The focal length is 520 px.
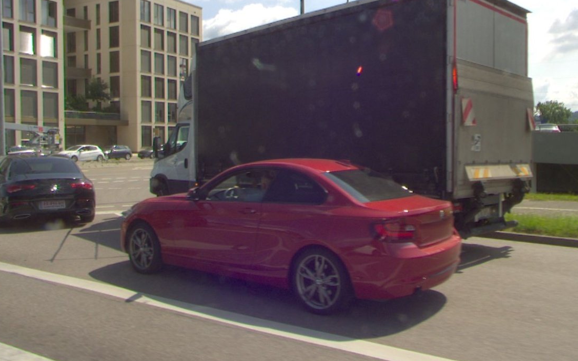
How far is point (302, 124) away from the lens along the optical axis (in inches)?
347

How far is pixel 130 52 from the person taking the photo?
74659 millimetres

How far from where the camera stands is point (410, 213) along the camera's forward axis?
15.2 ft

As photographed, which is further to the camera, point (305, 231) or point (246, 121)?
point (246, 121)

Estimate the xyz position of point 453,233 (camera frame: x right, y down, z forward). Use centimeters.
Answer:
(162, 50, 505)

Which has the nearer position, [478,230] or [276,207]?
[276,207]

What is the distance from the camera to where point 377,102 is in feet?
24.8

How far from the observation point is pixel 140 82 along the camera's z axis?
74480 mm

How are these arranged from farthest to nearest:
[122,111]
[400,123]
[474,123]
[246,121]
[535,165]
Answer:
[122,111], [246,121], [535,165], [400,123], [474,123]

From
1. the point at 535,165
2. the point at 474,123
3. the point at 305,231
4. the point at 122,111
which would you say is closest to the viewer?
the point at 305,231

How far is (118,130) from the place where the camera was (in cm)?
7665

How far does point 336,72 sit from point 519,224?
12.4ft

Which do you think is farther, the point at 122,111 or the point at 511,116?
the point at 122,111

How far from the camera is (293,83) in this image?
29.4 ft

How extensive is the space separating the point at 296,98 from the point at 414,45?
2473 mm

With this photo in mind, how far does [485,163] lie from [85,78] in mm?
81347

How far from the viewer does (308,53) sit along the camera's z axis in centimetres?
867

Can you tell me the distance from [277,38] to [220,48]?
1.77m

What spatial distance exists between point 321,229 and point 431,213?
104cm

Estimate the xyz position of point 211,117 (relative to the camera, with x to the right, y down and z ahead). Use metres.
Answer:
(-1.61, -1.28, 10.85)

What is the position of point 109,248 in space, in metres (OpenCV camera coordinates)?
(-2.77, 1.00, 8.20)

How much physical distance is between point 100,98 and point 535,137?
7258 centimetres

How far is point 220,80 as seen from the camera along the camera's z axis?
412 inches
